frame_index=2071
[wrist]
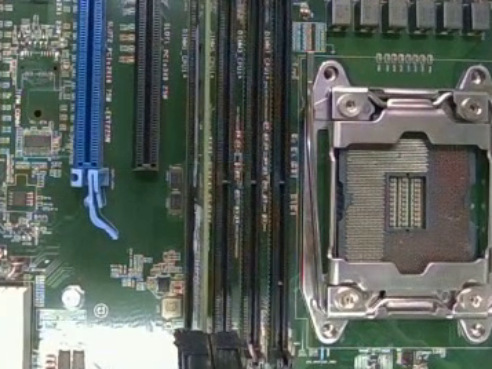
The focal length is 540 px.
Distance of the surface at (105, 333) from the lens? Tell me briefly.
0.194 m.
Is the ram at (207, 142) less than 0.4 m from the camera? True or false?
True
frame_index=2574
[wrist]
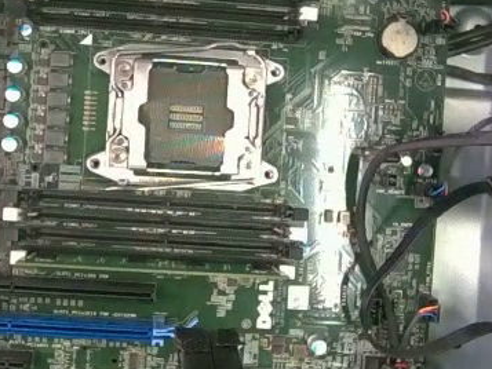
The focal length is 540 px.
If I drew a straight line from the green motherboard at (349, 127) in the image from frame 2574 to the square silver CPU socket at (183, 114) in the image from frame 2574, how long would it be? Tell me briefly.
About 0.092 m.
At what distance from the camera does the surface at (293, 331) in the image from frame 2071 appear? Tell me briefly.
It's roughly 0.205 m from the lens.
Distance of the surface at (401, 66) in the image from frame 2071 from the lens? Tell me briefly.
Maybe 0.208 m.
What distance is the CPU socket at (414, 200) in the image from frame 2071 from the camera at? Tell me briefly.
0.208 m from the camera.
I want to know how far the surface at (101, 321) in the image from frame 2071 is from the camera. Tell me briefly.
I'd estimate 0.194 m.
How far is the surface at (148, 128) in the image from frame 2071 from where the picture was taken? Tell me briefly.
Close to 0.193 m.
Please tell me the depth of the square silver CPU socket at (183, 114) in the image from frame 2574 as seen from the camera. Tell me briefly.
The depth is 0.290 m.
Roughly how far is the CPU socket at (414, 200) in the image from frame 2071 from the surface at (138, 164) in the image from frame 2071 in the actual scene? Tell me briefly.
Somewhere around 0.102 m.
